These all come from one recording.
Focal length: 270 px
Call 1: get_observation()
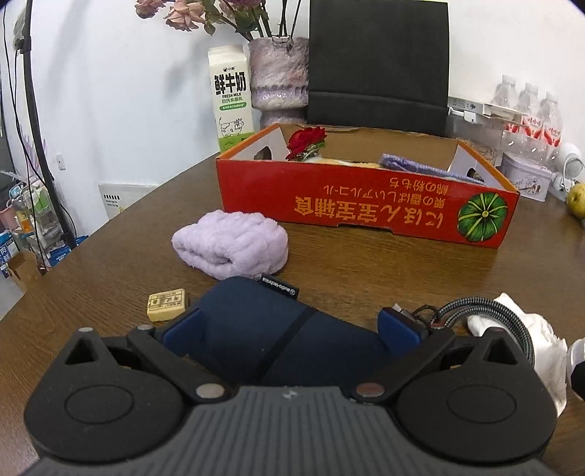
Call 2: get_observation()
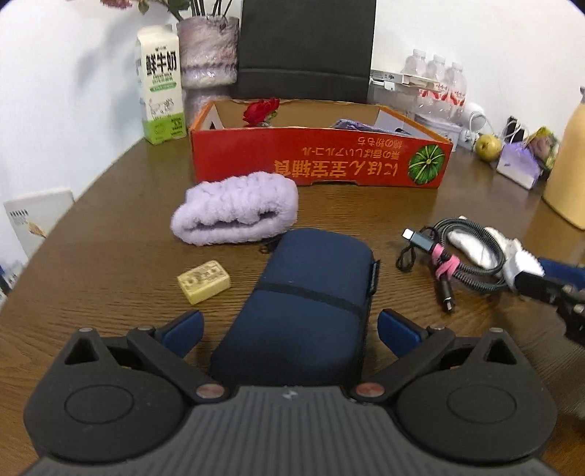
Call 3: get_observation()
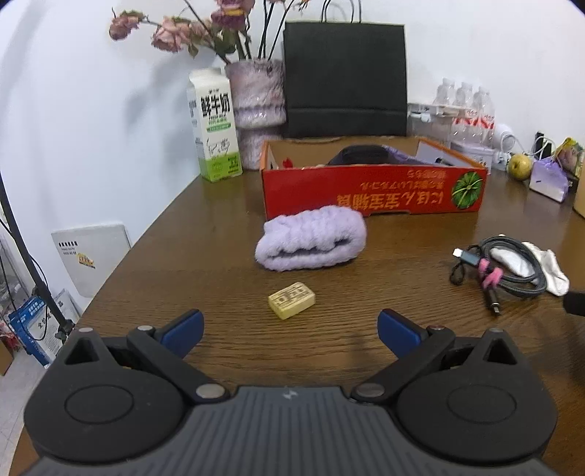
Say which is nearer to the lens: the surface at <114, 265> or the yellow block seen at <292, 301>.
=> The yellow block seen at <292, 301>.
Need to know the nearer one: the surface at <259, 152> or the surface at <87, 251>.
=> The surface at <259, 152>.
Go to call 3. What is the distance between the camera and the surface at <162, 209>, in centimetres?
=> Roughly 74.5cm.
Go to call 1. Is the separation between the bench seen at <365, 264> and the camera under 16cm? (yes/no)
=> No.
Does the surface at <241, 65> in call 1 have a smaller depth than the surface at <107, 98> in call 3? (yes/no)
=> Yes.
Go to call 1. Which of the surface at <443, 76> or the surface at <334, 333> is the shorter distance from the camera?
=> The surface at <334, 333>.
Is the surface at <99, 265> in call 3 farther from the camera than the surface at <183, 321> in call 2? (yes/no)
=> Yes.
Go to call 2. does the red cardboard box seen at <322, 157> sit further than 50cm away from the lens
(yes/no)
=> No.
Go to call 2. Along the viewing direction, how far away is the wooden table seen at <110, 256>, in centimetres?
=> Roughly 20.2cm.
